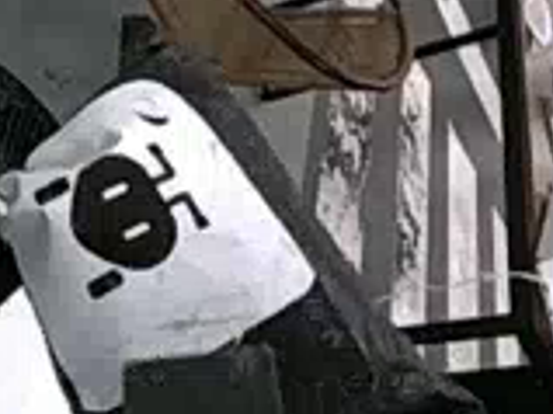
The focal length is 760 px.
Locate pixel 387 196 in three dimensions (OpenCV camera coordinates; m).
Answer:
(0.522, -0.050, 3.516)

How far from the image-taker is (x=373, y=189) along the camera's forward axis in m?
3.358

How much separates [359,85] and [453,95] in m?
3.785

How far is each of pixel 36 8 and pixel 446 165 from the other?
10.573ft

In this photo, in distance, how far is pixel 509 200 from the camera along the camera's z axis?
1.375 m

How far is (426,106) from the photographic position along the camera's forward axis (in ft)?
14.364

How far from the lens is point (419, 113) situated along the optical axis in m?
4.205

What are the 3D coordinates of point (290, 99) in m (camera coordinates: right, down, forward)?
(0.053, -0.403, 2.800)

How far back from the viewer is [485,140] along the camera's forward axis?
5.580m

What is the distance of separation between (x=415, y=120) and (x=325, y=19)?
2.544 meters

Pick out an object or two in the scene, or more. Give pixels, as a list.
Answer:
- packet (161,234)

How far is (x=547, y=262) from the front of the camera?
4.214 ft

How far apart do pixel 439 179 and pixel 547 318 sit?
3109 mm

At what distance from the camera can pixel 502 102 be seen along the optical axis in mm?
1559

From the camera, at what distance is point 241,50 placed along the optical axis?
1595mm
